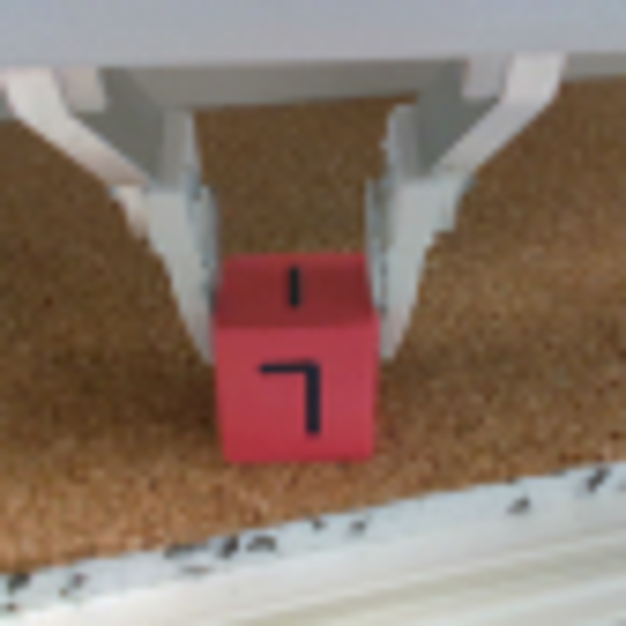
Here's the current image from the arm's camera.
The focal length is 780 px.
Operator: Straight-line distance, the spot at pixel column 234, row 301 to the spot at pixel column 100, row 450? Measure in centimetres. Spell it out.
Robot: Five centimetres.
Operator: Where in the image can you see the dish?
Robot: Can't see any dish.
